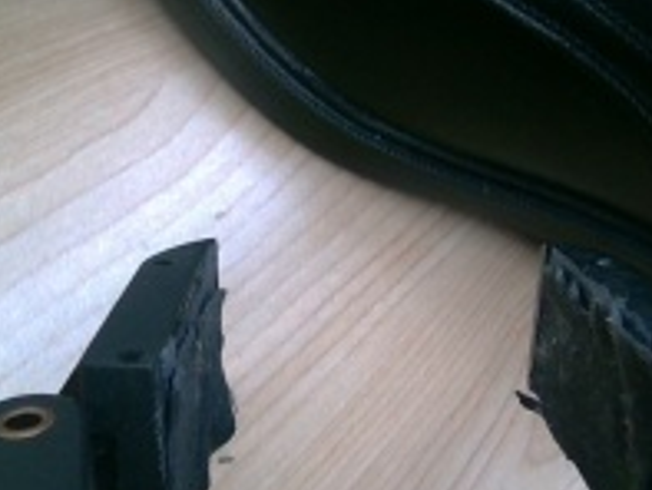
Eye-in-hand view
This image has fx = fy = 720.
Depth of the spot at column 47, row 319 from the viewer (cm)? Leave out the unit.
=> 14.9
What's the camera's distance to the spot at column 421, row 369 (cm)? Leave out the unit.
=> 17.4
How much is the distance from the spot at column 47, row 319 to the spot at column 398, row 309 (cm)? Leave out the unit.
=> 8.2
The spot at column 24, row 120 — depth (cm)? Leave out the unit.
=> 16.4
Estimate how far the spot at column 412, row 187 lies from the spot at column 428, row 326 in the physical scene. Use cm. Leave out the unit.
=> 3.7
